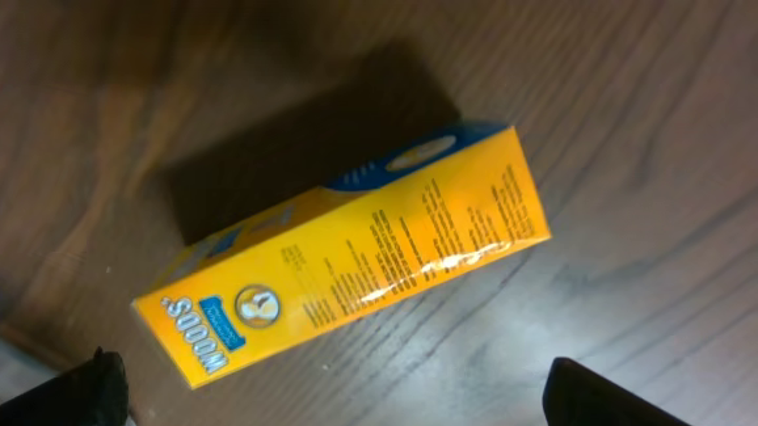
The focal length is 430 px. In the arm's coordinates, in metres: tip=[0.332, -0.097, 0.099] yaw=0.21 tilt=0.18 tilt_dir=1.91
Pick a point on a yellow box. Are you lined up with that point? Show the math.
Yellow box: pixel (426, 214)
Where the gripper would land: (338, 298)
Offset right in the picture: about 0.028 m
Offset up in the picture: about 0.031 m
Picture right, in the arm's axes = (cos(yaw), sin(yaw)) = (cos(0.21), sin(0.21)) = (0.978, 0.208)
Picture up, in the arm's axes = (-sin(yaw), cos(yaw)) = (-0.208, 0.978)
Move = offset right * picture right + offset up * picture up = 0.028 * (0.978, 0.208) + 0.031 * (-0.208, 0.978) = (0.021, 0.036) m
New position = tip + move = (0.332, -0.097) + (0.021, 0.036) = (0.353, -0.061) m
Length of the move = sqrt(0.021^2 + 0.036^2) = 0.042 m
Lined up (within 0.02 m)? 0.042 >= 0.02, so no
